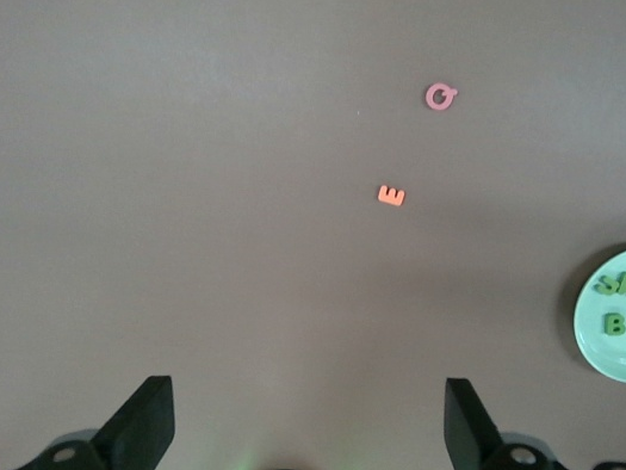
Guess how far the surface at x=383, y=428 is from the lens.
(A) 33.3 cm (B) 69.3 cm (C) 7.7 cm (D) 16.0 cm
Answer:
(B)
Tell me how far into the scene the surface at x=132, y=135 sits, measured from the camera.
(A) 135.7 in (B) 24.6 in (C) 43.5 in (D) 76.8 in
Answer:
(B)
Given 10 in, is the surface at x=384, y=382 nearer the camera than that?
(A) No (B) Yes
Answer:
(A)
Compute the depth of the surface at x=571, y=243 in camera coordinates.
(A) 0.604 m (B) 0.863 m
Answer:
(A)
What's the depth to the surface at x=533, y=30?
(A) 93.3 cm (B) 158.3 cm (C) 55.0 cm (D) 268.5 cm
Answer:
(C)
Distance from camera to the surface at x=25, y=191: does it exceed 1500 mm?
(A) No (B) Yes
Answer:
(A)
